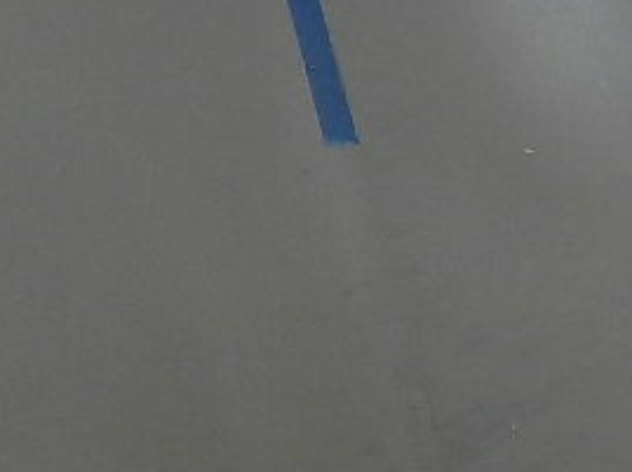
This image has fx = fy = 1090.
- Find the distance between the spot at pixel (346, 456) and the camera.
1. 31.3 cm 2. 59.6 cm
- 1
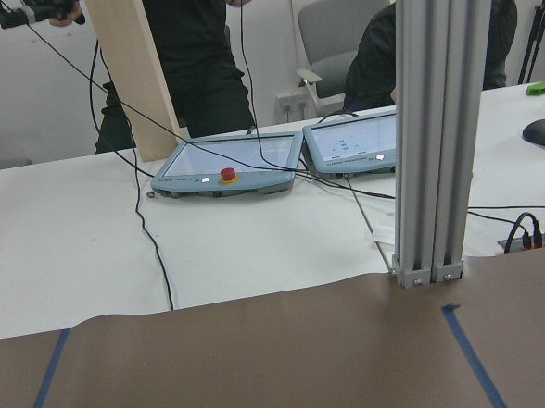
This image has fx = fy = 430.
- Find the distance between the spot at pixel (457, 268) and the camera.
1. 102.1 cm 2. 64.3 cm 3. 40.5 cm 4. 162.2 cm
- 3
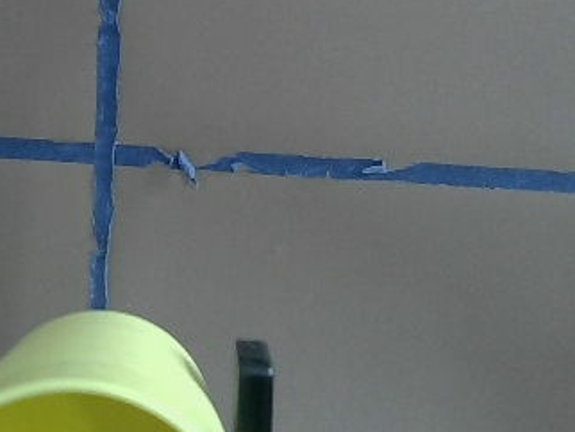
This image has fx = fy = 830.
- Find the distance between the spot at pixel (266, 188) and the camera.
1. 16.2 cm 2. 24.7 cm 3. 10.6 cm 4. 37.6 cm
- 4
